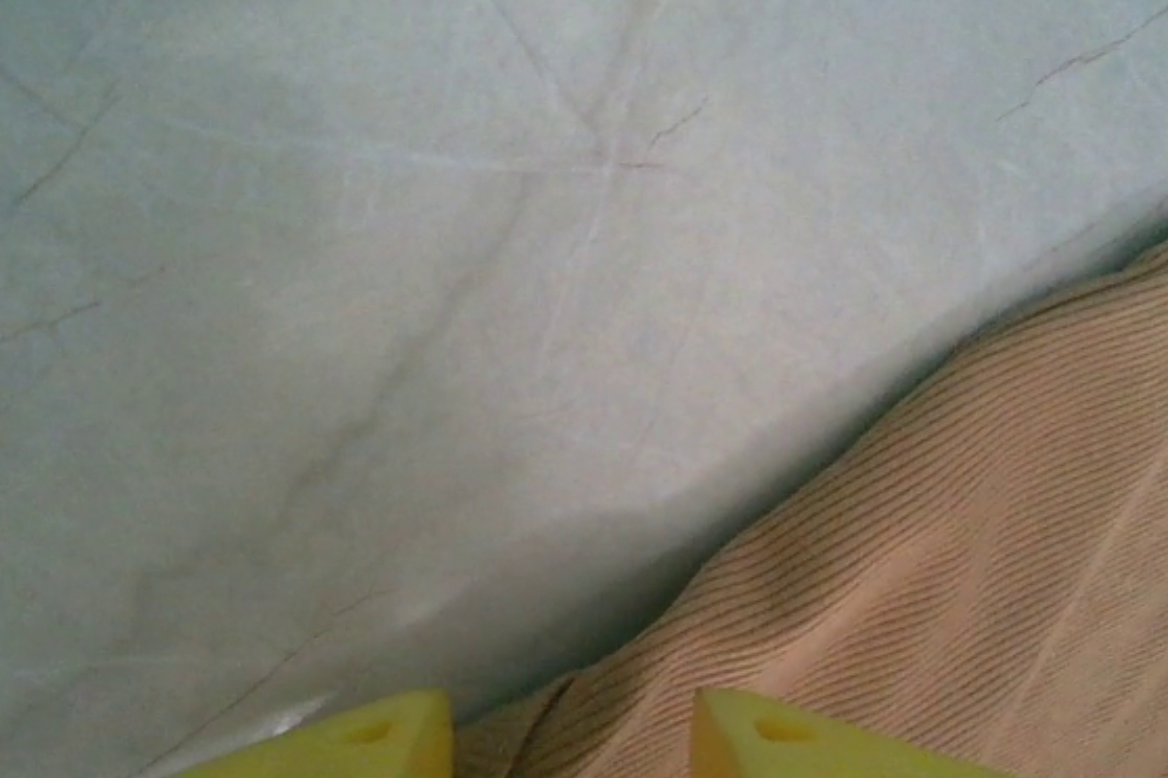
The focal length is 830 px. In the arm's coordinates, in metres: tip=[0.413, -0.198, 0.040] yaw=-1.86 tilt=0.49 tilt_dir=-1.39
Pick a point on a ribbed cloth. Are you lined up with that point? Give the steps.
Ribbed cloth: pixel (1007, 586)
Going straight down, the gripper lands at: (549, 703)
Gap right in the picture ≈ 0.081 m
Gap up in the picture ≈ -0.002 m
Picture right, in the arm's axes = (cos(yaw), sin(yaw)) = (cos(-1.86), sin(-1.86)) = (-0.285, -0.958)
Picture up, in the arm's axes = (-sin(yaw), cos(yaw)) = (0.958, -0.285)
Move = gap right × picture right + gap up × picture up = 0.081 × (-0.285, -0.958) + (-0.002) × (0.958, -0.285) = (-0.025, -0.077) m
Target = tip + move = (0.413, -0.198) + (-0.025, -0.077) = (0.388, -0.275) m
Length of the move = √((-0.025)² + (-0.077)²) = 0.081 m
Lined up (within 0.02 m)? 0.081 ≥ 0.02, so no
